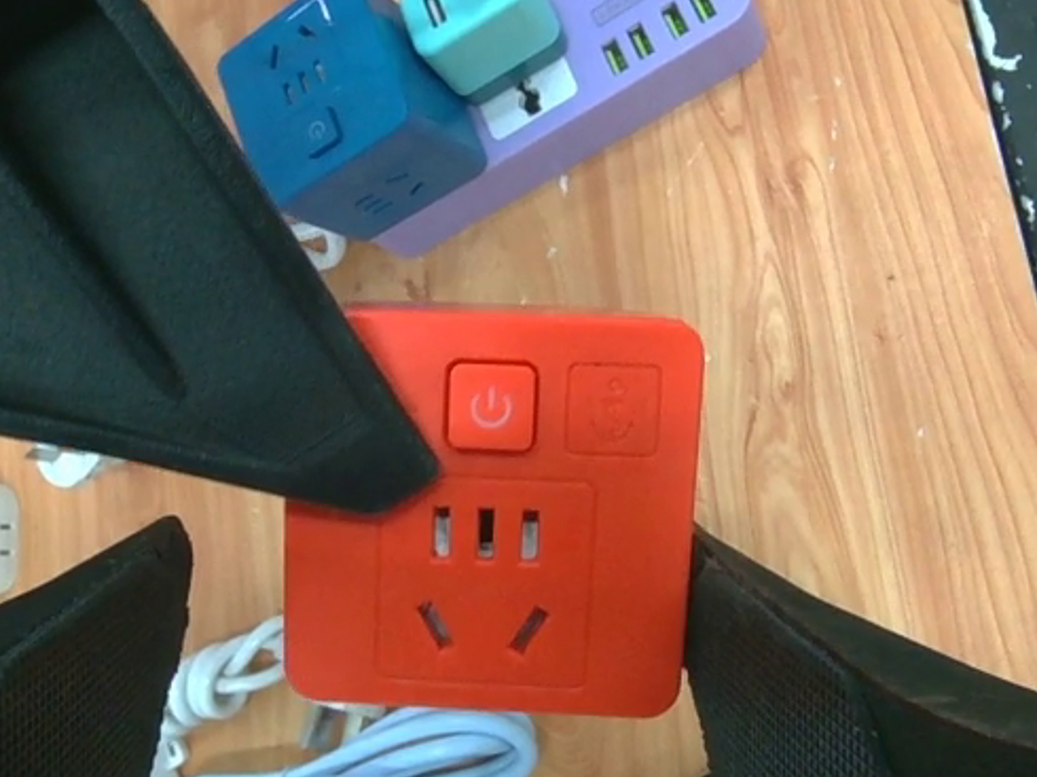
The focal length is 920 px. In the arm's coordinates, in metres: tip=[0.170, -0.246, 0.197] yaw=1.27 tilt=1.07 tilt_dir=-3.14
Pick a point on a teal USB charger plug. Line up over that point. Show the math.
Teal USB charger plug: at (483, 30)
Spot straight below the gripper: (424, 533)
Gap right in the image: about -0.043 m, ignoring height (the point only appears right of the landing spot because of the viewpoint)
Gap up in the image: about 0.155 m
Image right, in the arm's axes = (cos(yaw), sin(yaw)) = (cos(1.27), sin(1.27)) = (0.296, 0.955)
Image up, in the arm's axes = (-sin(yaw), cos(yaw)) = (-0.955, 0.296)
Move = gap right * image right + gap up * image up = -0.043 * (0.296, 0.955) + 0.155 * (-0.955, 0.296) = (-0.161, 0.005) m
New position = tip + move = (0.170, -0.246) + (-0.161, 0.005) = (0.009, -0.241) m
Length of the move = sqrt((-0.161)^2 + 0.005^2) = 0.161 m
Lined up to begin with (within 0.02 m)? 0.161 >= 0.02, so no
